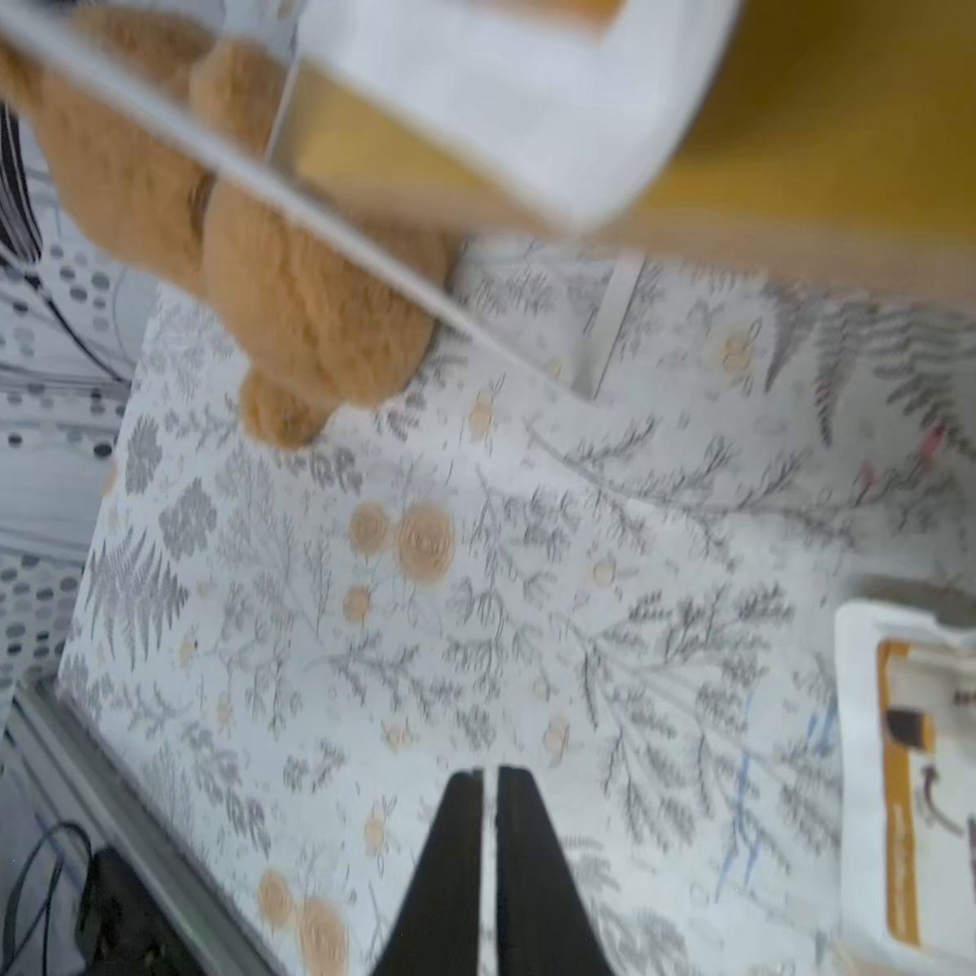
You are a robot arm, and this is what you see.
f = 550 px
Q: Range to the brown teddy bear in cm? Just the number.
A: 23.0
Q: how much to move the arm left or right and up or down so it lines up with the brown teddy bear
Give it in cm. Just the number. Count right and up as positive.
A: [-6.8, +3.9]
